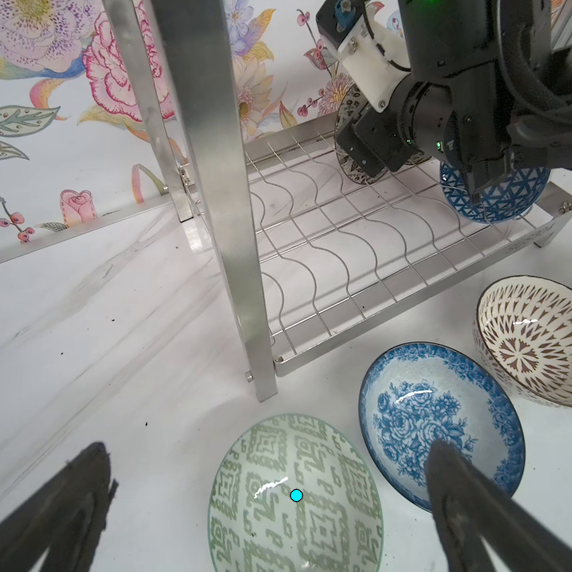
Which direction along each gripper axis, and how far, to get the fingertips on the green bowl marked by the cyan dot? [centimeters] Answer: right 2.5, down 18.3, forward 10.1
